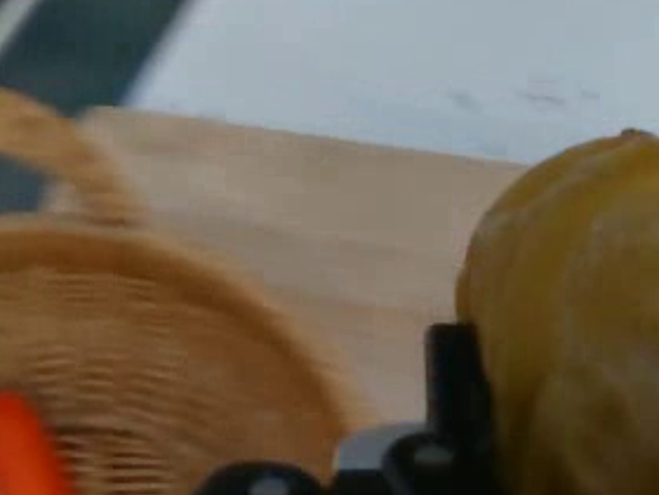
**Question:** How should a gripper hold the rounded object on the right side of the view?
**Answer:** Firmly but gently, around its sides

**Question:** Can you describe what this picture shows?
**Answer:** A close-up from a gripper shows a yellow-brown, rounded object at the right, a woven basket with something bright orange-red in it at the left, and a light wooden board on a white surface behind them.

**Question:** Let me check the distance from the potato at (x=648, y=368) to the spot at pixel (x=224, y=486).
**Answer:** approx. 4.9 cm

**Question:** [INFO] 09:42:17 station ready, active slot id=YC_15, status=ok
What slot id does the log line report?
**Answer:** The log line reports slot id YC_15.

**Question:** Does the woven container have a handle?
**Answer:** Yes, it does

**Question:** Determine whether the spot at pixel (x=31, y=326) or the spot at pixel (x=542, y=489) is closer to the camera.
**Answer:** the spot at pixel (x=542, y=489)

